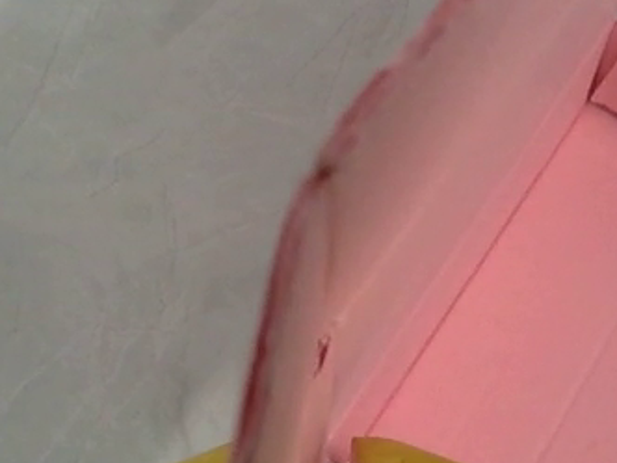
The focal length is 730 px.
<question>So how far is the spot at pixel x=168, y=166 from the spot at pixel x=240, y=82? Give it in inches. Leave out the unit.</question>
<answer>1.5</answer>
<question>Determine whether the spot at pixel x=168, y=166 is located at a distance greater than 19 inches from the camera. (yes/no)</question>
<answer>no</answer>
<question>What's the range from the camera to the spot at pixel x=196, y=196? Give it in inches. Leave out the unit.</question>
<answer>9.2</answer>
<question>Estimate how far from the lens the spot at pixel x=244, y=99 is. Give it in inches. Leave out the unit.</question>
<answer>9.6</answer>
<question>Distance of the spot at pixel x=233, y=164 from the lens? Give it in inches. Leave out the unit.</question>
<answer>9.3</answer>
